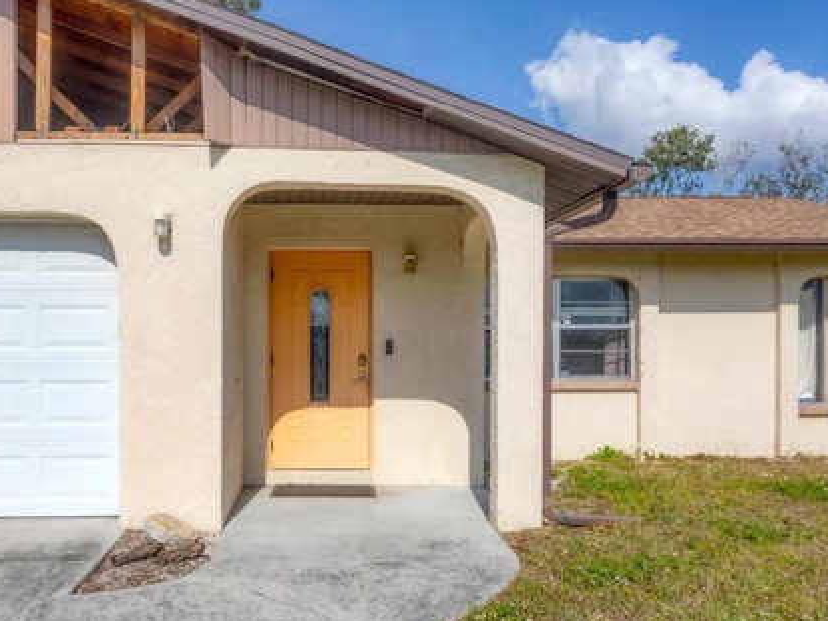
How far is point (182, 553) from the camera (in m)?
4.832
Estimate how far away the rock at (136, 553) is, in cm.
471.1
